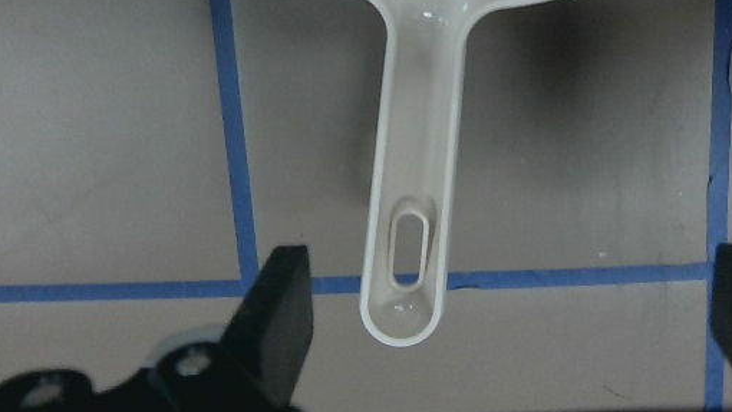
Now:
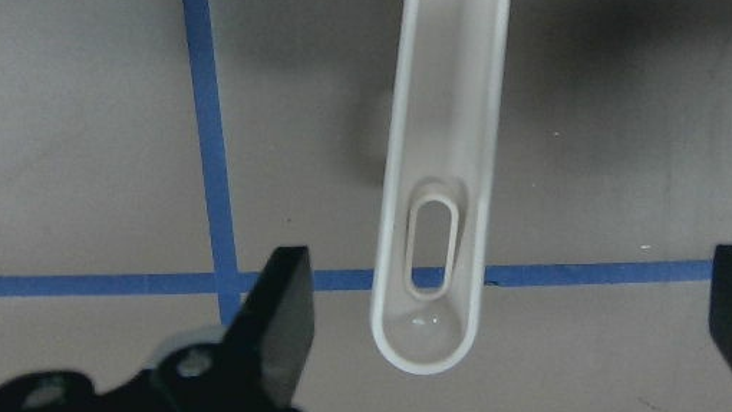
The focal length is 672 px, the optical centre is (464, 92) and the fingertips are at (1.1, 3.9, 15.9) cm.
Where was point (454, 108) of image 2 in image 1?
[425, 142]
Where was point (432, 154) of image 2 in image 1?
[408, 178]
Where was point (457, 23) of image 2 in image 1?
[427, 77]
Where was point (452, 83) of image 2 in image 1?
[423, 124]
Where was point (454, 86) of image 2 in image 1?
[424, 126]
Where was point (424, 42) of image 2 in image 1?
[400, 92]
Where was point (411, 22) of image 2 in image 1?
[389, 78]
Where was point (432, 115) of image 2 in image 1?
[409, 148]
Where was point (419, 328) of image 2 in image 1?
[399, 312]
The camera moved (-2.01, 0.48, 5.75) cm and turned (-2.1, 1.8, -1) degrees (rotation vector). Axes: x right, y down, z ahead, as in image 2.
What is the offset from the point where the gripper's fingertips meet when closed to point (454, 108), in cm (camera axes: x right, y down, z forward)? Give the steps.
Same point in image 1: (425, 142)
Lens distortion: small
Corrected for the turn = (425, 142) rotated by (2.1, -1.8, 1) degrees = (403, 117)
Disparity in x = 403 - 454 = -51 px
Pixels from centre = 403 - 464 = -61 px
Depth = (focal length * move right - pixels from centre * move ahead) / disparity = (672 * (-2.01) - (-61) * 5.75) / (-51) = (-1350.72 - (-350.75)) / (-51) = -999.97 / (-51) = 19.6 cm
Right of the camera = (x - centre x) * depth / focal length = (454 - 464) * 19.6 / 672 = -0.3 cm
Down from the camera = (y - centre y) * depth / focal length = (108 - 92) * 19.6 / 672 = 0.5 cm
Offset = (right, down, depth) - fingertips = (-0.3, 0.5, 19.6) - (1.1, 3.9, 15.9) = (-1.4, -3.4, 3.7) cm
Between the fingers? no
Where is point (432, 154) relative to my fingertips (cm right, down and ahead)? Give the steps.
Same point in image 1: (408, 178)
Lens distortion: small
Corrected for the turn = (408, 178) rotated by (2.1, -1.8, 1) degrees = (386, 152)
Disparity in x = 386 - 432 = -46 px
Pixels from centre = 386 - 464 = -78 px
Depth = (focal length * move right - pixels from centre * move ahead) / disparity = (672 * (-2.01) - (-78) * 5.75) / (-46) = (-1350.72 - (-448.5)) / (-46) = -902.22 / (-46) = 19.6 cm
Right of the camera = (x - centre x) * depth / focal length = (432 - 464) * 19.6 / 672 = -0.9 cm
Down from the camera = (y - centre y) * depth / focal length = (154 - 92) * 19.6 / 672 = 1.8 cm
Offset = (right, down, depth) - fingertips = (-0.9, 1.8, 19.6) - (1.1, 3.9, 15.9) = (-2.0, -2.1, 3.7) cm
Between the fingers? no
